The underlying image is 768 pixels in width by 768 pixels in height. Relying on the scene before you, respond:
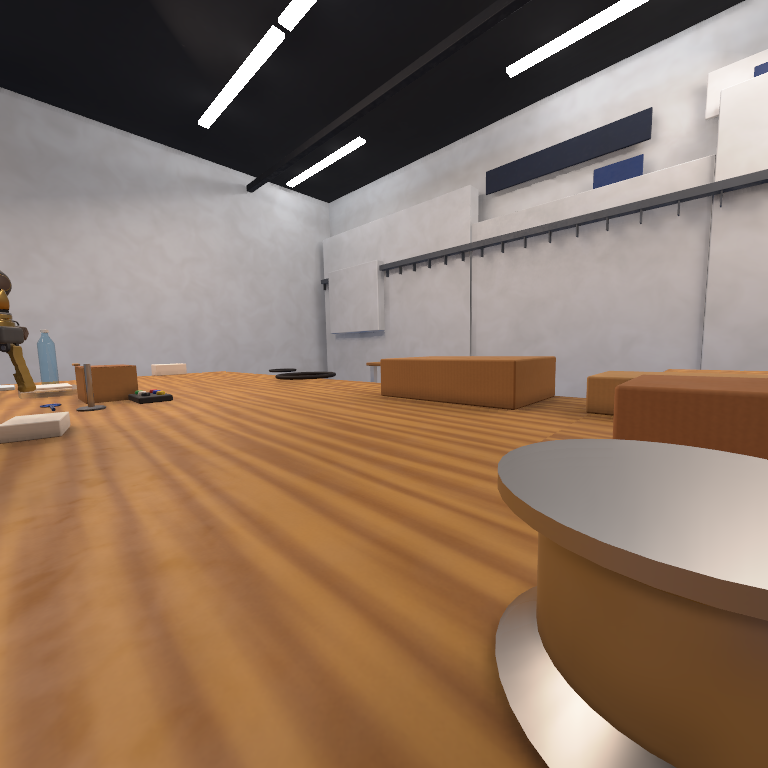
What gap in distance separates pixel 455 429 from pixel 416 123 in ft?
17.51

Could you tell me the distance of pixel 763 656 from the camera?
0.340ft

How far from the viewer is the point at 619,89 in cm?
373.3

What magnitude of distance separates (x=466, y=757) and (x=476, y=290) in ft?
16.36

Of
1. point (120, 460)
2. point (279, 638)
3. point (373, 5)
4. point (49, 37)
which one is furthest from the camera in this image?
point (49, 37)

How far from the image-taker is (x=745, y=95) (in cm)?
290.1

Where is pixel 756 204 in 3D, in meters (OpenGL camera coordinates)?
(3.102, 1.495, -2.912)

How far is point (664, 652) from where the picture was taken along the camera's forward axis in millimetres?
116

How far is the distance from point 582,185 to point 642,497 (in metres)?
5.05

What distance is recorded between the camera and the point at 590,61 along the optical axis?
12.145 ft

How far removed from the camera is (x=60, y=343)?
435.5 centimetres

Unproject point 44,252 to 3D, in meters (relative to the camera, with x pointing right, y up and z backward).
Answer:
(-4.086, 1.583, -4.209)

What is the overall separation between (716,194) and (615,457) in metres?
4.33

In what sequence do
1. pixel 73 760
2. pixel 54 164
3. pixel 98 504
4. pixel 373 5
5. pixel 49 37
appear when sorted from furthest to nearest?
pixel 54 164 > pixel 49 37 > pixel 373 5 > pixel 98 504 > pixel 73 760

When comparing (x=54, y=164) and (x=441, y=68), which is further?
(x=54, y=164)

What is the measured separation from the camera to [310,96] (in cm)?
412.8

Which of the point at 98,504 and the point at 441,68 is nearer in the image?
the point at 98,504

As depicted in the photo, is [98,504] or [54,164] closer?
[98,504]

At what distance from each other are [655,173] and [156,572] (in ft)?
15.43

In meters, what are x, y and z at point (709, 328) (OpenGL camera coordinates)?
(2.955, 0.504, -3.175)

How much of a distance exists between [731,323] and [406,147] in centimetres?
458.2

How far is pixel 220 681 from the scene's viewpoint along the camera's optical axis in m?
0.18

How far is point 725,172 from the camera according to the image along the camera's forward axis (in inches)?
118.87
